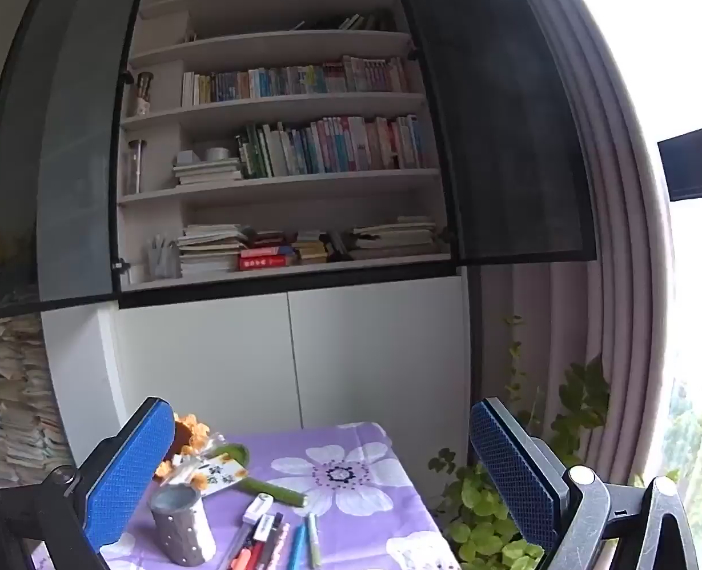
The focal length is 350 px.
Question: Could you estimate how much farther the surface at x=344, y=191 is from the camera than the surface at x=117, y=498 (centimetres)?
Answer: 110.6 cm

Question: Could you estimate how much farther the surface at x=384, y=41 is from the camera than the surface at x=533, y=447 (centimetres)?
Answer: 97.0 cm

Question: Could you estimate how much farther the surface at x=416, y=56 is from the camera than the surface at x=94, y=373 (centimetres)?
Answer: 24.7 cm

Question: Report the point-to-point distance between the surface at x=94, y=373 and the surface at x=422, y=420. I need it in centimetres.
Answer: 98.3 cm

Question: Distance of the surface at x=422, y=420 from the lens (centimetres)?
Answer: 101.3 cm

